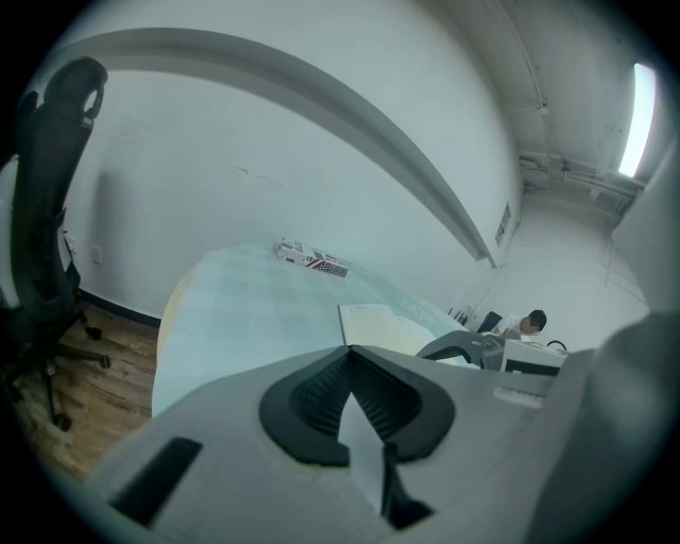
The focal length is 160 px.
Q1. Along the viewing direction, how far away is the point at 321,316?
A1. Around 304mm.

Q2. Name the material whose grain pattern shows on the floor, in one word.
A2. Wood

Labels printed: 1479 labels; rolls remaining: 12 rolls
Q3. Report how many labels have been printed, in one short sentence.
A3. 1479 labels have been printed.

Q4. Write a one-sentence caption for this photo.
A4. A fisheye view from a gripper shows a pale blue table against a white wall, with an office chair off to the left.

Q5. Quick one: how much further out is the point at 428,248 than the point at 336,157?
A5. Just about 564mm.

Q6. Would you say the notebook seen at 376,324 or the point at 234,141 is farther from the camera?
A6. The point at 234,141 is farther.

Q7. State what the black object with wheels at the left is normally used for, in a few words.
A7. Sitting at a desk

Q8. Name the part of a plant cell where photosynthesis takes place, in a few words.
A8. The chloroplast

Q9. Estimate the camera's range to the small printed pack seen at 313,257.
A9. It's 539mm away.

